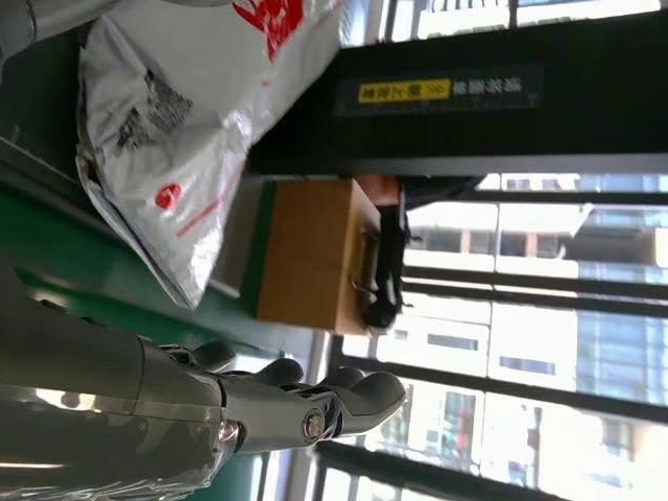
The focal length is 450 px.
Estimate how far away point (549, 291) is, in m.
2.97
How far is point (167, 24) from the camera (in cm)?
29.2
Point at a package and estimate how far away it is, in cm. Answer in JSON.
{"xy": [179, 137], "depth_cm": 30.0}
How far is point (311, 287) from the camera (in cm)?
61.3
